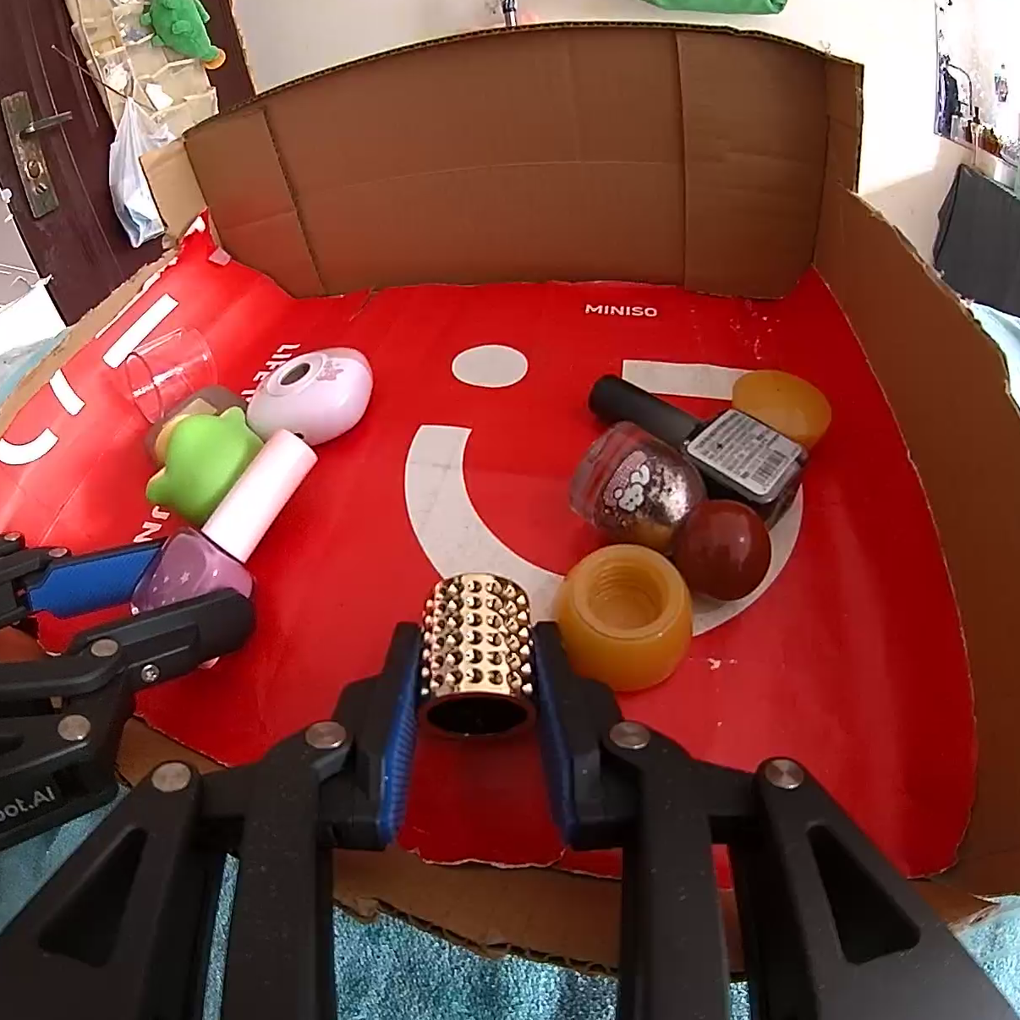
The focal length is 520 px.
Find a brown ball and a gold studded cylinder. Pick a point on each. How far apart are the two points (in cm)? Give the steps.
Brown ball: at (724, 552), depth ~ 11.7 cm
Gold studded cylinder: at (479, 647), depth ~ 10.2 cm
Difference in the image plane ~ 6.3 cm
Depth difference = 11.7 - 10.2 = 1.5 cm
Distance = sqrt(difference in the image plane**2 + depth difference**2) = sqrt(6.3**2 + 1.5**2) = 6.5 cm
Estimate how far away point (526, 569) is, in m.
0.15
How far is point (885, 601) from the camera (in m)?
0.11
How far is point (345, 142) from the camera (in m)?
0.22
